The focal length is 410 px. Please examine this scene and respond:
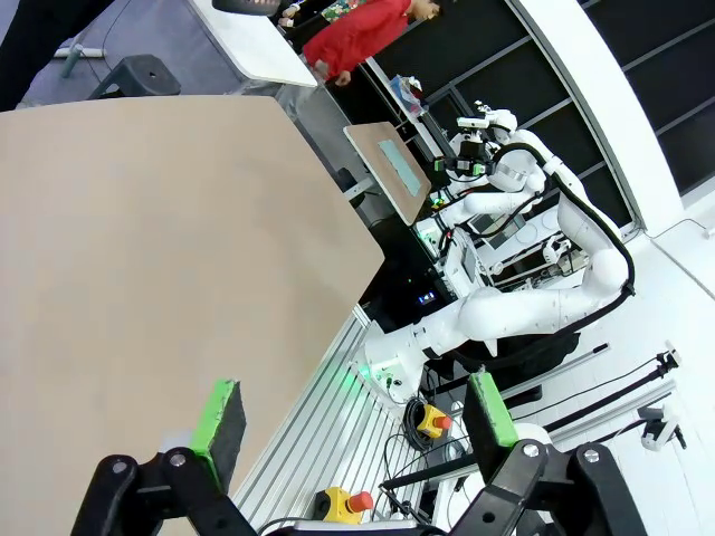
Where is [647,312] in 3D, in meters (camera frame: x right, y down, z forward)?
(2.731, 0.356, 3.116)

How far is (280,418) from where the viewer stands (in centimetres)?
56.4

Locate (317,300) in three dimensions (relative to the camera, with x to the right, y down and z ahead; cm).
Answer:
(-7.7, 5.3, 79.8)

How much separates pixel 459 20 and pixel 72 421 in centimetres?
495.0

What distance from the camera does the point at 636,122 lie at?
3.60 metres

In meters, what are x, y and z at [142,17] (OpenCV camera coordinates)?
(-1.321, -1.584, 1.888)

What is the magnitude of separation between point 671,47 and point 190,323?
541.3cm

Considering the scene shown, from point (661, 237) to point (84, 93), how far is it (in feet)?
18.11

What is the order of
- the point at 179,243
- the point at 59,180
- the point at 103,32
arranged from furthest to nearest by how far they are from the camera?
the point at 103,32 > the point at 179,243 > the point at 59,180

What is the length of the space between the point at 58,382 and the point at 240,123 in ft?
2.37

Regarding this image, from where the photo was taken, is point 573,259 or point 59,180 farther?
point 573,259

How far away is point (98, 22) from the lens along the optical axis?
1.76 m

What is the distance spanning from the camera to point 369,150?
2021 mm

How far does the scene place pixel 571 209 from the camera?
79.6 centimetres

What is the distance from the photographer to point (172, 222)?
1.867ft

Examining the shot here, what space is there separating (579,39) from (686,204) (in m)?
2.37

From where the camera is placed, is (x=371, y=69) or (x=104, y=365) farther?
(x=371, y=69)

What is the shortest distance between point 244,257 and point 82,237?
0.961 feet

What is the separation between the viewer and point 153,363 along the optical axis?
43.7cm

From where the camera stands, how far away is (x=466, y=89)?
13.881ft

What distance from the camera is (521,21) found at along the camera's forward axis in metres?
3.72

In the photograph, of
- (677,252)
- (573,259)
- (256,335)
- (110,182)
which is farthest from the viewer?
(677,252)

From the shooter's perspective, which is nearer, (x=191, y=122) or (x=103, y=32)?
(x=191, y=122)
